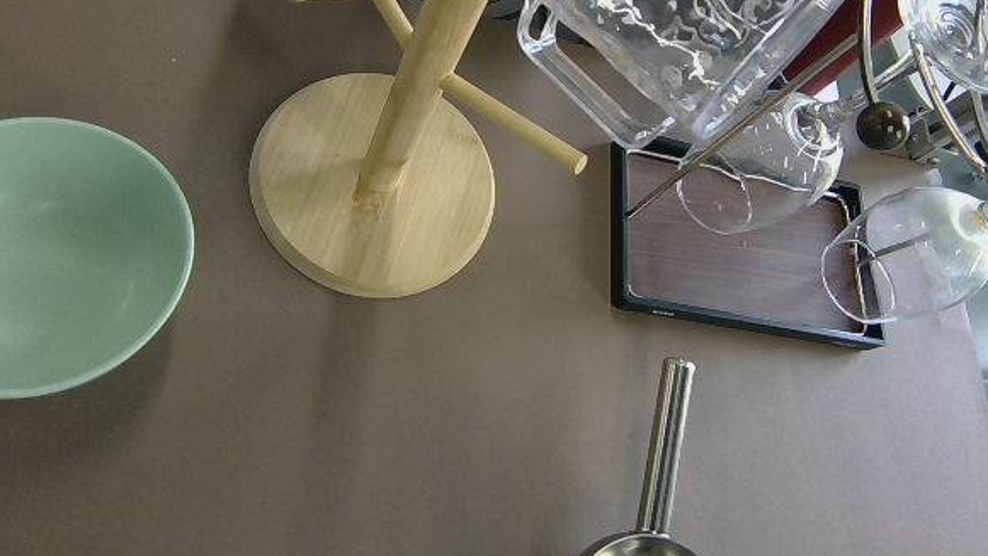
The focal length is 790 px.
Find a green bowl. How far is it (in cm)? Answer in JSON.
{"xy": [92, 216], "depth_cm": 40.1}
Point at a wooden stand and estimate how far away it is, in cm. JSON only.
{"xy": [373, 182], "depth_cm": 46.5}
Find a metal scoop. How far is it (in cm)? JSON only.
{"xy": [640, 553], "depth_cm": 41.0}
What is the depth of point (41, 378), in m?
0.345
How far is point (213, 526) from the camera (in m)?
0.381
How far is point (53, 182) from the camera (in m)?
0.393
